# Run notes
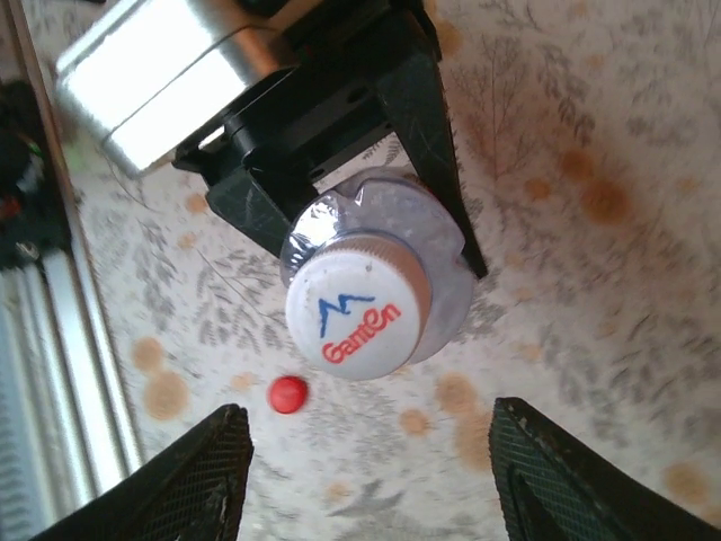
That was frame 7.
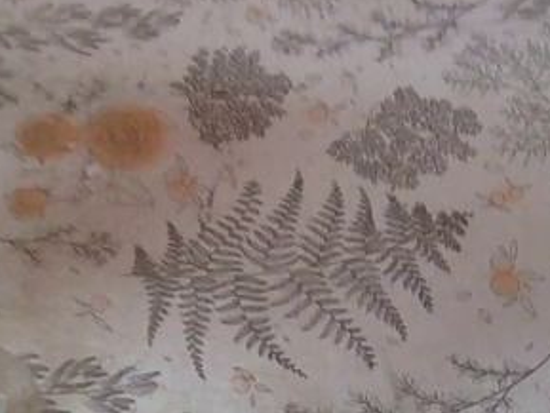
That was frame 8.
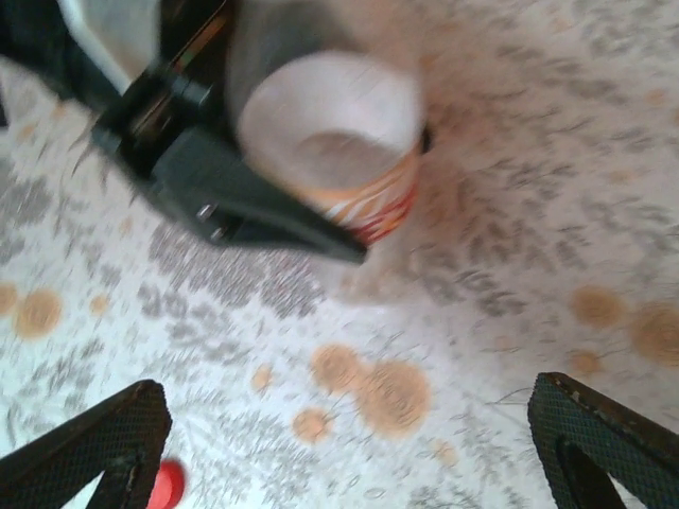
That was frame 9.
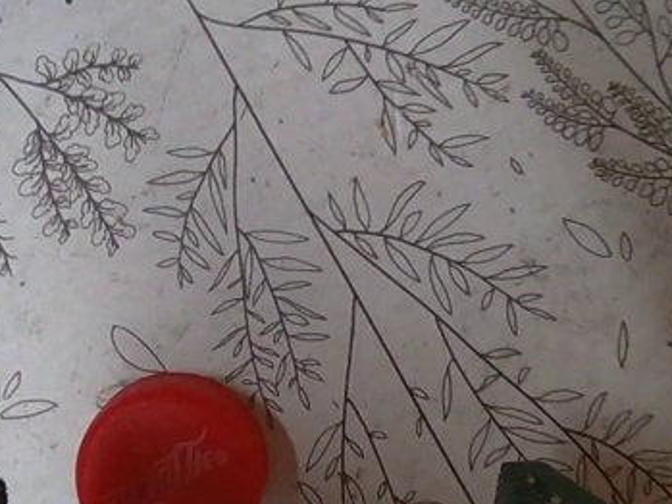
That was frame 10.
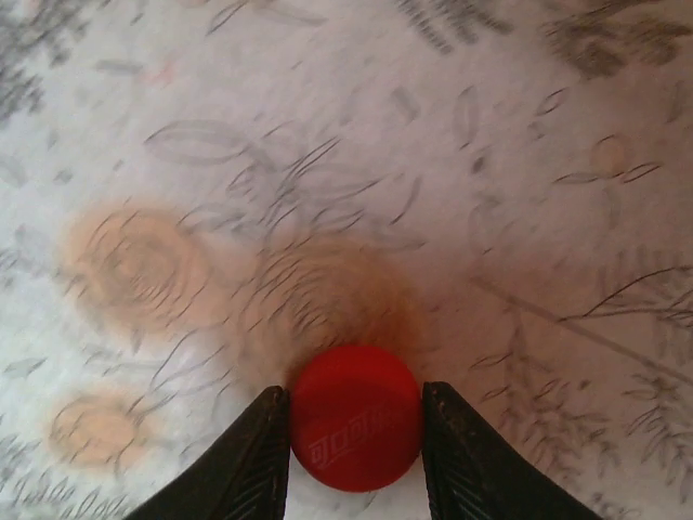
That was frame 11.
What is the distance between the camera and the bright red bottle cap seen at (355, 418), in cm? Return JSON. {"value_cm": 8.9}
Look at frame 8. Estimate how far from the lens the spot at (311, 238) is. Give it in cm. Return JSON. {"value_cm": 34.5}
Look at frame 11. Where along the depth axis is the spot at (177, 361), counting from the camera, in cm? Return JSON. {"value_cm": 9.6}
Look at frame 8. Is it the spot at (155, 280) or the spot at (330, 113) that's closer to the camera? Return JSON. {"value": "spot at (155, 280)"}
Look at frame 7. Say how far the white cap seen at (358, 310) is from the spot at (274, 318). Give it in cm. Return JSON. {"value_cm": 29.3}
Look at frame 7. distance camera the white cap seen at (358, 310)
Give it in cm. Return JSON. {"value_cm": 9.4}
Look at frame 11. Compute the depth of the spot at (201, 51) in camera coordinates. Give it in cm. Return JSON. {"value_cm": 8.8}
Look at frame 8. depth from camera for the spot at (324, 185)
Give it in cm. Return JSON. {"value_cm": 36.0}
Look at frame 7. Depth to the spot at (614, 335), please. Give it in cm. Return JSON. {"value_cm": 34.3}
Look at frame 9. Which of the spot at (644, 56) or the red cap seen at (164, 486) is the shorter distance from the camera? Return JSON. {"value": "red cap seen at (164, 486)"}
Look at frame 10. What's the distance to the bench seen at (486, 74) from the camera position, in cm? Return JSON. {"value_cm": 12.7}
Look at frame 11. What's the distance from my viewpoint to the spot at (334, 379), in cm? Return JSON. {"value_cm": 9.0}
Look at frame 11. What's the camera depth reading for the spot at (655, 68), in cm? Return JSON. {"value_cm": 9.3}
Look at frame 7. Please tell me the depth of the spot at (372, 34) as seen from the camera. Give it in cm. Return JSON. {"value_cm": 13.5}
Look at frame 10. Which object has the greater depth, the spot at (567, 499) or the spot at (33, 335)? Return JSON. {"value": "spot at (33, 335)"}
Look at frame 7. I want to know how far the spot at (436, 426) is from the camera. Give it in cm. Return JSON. {"value_cm": 34.3}
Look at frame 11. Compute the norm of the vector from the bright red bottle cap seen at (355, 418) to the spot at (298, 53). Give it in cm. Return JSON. {"value_cm": 7.8}
